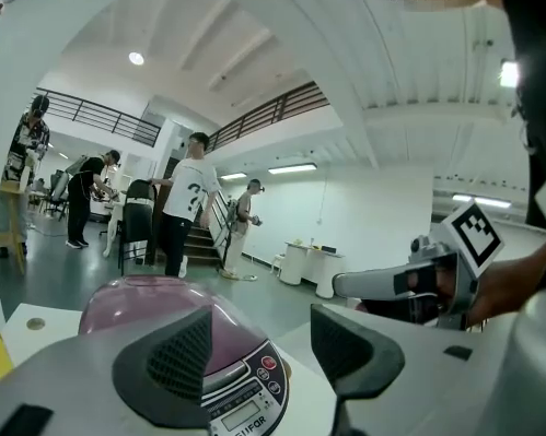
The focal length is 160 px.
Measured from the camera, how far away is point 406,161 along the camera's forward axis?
2.412 metres

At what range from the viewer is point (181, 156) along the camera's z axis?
7.004 meters

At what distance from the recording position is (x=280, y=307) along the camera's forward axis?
1.860 metres

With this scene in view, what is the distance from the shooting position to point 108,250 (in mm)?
1644

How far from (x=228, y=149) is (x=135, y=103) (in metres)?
4.742

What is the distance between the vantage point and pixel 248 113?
152.94 inches

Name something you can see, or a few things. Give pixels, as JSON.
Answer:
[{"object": "panel", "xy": [242, 395]}]

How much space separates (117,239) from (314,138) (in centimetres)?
393.3

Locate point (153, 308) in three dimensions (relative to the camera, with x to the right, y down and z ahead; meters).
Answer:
(-0.166, 0.126, 0.178)

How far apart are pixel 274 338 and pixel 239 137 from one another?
4200mm

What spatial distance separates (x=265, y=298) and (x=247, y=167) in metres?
3.786

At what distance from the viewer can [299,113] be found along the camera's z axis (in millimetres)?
2636

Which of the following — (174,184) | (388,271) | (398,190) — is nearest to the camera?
(388,271)

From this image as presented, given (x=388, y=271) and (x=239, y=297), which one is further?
(x=239, y=297)

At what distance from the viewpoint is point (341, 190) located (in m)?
3.134

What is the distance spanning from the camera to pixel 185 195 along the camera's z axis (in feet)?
5.030

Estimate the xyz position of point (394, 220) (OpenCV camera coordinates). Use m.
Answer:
(2.009, 0.013, 2.418)

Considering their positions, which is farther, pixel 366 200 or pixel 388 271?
pixel 366 200
